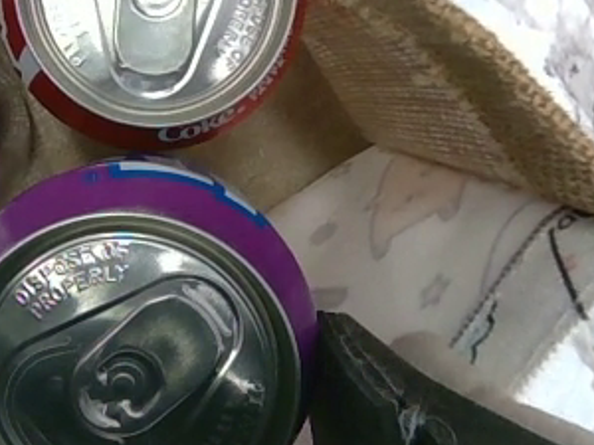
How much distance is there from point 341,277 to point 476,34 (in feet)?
0.312

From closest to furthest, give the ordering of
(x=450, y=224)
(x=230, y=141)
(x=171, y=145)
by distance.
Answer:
(x=171, y=145) < (x=450, y=224) < (x=230, y=141)

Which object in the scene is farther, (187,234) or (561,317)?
(561,317)

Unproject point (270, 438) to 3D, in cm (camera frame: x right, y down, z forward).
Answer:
(-0.4, 3.4, 12.2)

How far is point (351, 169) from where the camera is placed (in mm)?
260

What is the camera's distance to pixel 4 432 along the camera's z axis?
4.46 inches

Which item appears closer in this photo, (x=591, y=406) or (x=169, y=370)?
(x=169, y=370)

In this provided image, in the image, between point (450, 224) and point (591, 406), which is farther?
point (591, 406)

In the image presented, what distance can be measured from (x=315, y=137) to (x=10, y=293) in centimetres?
16.9

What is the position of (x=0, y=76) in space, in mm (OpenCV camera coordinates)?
(-98, -49, 247)

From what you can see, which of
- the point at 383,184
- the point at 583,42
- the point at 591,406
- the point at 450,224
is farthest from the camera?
the point at 591,406

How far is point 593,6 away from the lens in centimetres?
29.3

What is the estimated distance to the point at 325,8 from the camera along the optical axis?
0.154 meters

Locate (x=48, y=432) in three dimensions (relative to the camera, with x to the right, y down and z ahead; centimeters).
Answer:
(-3.8, 3.2, 11.4)

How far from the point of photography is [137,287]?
0.372 feet

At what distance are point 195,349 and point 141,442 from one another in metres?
0.017

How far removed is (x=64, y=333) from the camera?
11.2cm

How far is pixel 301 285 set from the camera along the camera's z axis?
0.424 ft

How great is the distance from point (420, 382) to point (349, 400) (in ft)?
0.036

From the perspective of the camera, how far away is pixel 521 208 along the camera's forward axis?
0.550ft

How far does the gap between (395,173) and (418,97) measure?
2.77 inches

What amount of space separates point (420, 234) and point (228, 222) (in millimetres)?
85

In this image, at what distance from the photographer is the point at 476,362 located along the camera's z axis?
14.4cm
